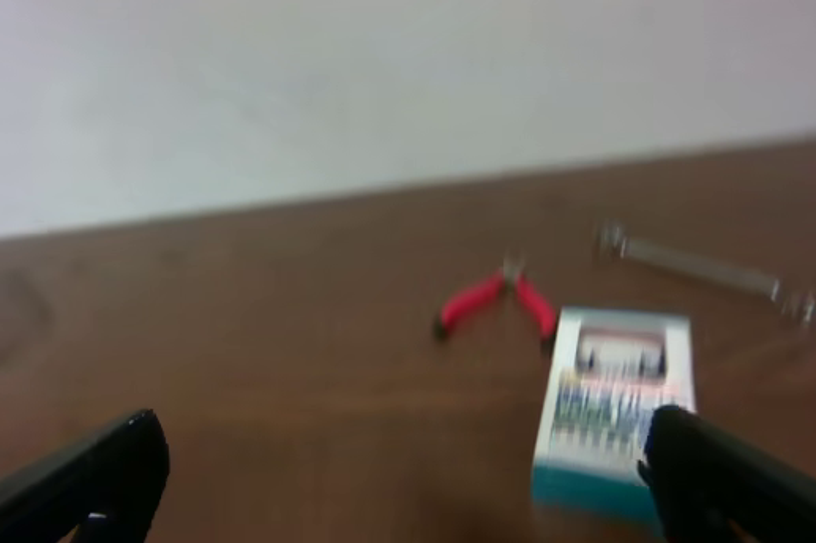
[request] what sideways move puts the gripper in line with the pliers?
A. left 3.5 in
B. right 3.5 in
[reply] B
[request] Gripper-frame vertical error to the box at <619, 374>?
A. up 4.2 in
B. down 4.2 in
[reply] B
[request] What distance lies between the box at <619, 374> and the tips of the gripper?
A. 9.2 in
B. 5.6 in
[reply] A
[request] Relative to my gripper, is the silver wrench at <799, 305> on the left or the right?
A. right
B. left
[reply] A
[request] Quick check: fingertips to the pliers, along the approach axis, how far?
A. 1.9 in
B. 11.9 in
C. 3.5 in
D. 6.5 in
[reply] B
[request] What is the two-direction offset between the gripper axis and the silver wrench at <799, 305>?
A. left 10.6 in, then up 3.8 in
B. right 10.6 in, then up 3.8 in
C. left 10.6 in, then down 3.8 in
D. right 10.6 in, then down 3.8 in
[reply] D
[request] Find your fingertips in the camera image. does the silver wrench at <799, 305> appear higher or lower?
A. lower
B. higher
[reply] B
